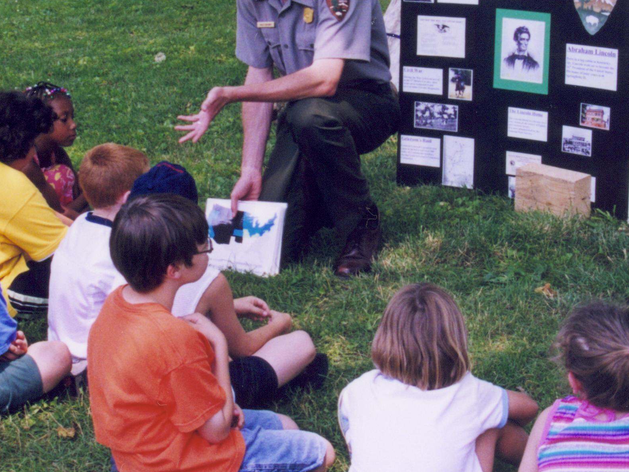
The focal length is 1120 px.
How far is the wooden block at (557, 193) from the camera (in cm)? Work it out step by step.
Edges: (515, 185), (590, 194)
True size ≈ 31.9 cm
Apparent size = √((590 − 515)² + (194 − 185)²) = 76 px
Distance from the camera = focal length × true size ÷ apparent size = 1120 × 31.9 ÷ 76 = 470.1 cm
